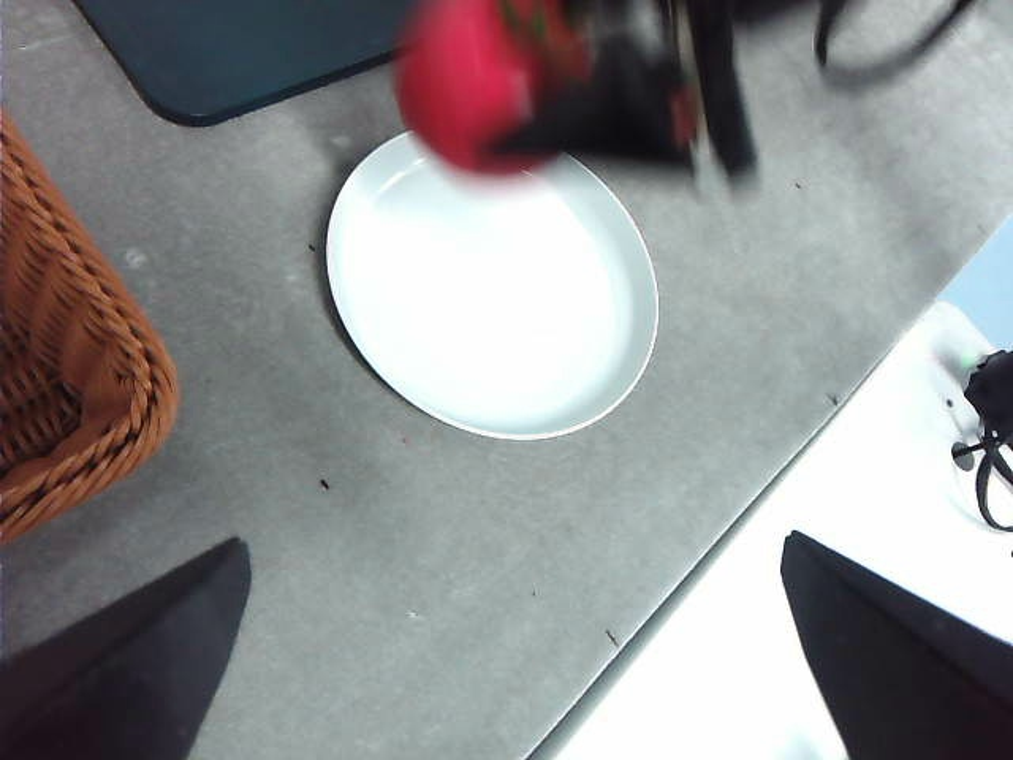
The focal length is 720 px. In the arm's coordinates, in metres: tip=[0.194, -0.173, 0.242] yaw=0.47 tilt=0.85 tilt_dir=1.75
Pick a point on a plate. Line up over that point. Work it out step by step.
Plate: at (497, 300)
Spot straight below the gripper: (365, 658)
Error right in the picture ≈ 0.054 m
Error up in the picture ≈ 0.184 m
Picture right, in the arm's axes = (cos(yaw), sin(yaw)) = (cos(0.47), sin(0.47)) = (0.892, 0.453)
Picture up, in the arm's axes = (-sin(yaw), cos(yaw)) = (-0.453, 0.892)
Move = error right × picture right + error up × picture up = 0.054 × (0.892, 0.453) + 0.184 × (-0.453, 0.892) = (-0.035, 0.189) m
Goal = tip + move = (0.194, -0.173) + (-0.035, 0.189) = (0.159, 0.016) m
Length of the move = √((-0.035)² + 0.189²) = 0.192 m
Lined up before moving (within 0.02 m)? 0.192 ≥ 0.02, so no
